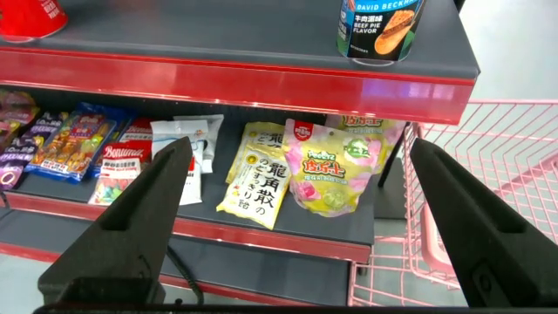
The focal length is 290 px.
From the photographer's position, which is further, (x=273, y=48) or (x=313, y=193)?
(x=313, y=193)

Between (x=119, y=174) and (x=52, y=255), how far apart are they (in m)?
0.60

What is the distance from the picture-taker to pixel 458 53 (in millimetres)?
249

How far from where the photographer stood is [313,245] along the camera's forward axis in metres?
0.59

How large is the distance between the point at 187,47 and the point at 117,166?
516mm

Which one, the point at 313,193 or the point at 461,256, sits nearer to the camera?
the point at 461,256

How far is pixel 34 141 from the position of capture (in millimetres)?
759

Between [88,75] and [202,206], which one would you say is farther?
[202,206]

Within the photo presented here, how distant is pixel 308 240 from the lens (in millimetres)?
591

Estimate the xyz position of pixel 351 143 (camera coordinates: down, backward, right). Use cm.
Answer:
(-2.4, -49.5, 12.7)

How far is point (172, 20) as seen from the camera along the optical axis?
0.31m

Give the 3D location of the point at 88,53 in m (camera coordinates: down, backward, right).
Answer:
(-0.100, -0.278, -0.182)

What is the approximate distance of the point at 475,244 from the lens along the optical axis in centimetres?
8.6

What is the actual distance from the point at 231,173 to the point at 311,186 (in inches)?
8.20

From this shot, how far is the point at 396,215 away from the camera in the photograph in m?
1.10

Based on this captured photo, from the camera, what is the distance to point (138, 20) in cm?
31.1

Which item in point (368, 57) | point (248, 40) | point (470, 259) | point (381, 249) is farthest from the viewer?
point (381, 249)

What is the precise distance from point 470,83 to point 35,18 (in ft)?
1.34

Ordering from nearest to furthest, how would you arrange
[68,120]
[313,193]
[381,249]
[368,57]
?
[368,57]
[313,193]
[68,120]
[381,249]

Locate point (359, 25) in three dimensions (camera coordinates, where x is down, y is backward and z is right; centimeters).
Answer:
(-10.3, -22.5, 6.4)

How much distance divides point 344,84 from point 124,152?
0.61 m

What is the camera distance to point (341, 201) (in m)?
0.57

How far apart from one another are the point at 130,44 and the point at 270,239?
0.45 m
